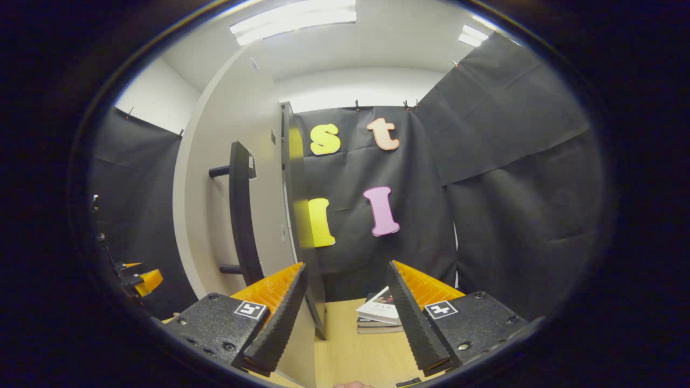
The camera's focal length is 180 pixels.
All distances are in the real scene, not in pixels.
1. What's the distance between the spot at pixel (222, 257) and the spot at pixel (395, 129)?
approximately 1.139 meters
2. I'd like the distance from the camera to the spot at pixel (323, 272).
approximately 0.824 meters
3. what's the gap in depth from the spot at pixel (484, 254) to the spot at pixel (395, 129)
approximately 0.410 meters
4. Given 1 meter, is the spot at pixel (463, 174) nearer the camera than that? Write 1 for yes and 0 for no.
1
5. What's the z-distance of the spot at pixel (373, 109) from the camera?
approximately 1.076 meters
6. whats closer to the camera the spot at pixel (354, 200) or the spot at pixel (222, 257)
the spot at pixel (222, 257)
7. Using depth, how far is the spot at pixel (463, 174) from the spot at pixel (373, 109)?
approximately 0.796 meters
